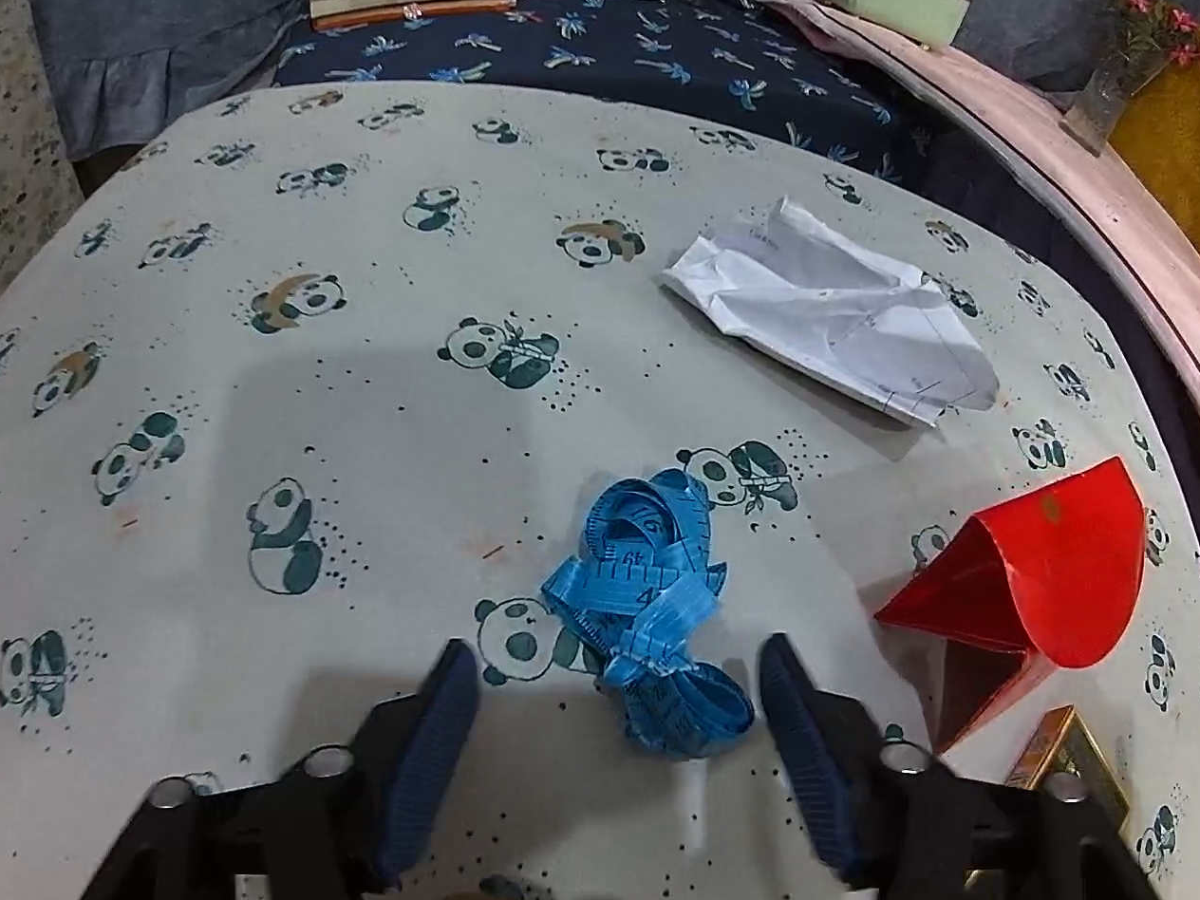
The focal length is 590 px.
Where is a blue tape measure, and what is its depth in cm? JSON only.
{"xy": [642, 589], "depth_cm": 12.0}
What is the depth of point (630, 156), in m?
0.254
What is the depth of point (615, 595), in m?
0.121
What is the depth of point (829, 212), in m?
0.258
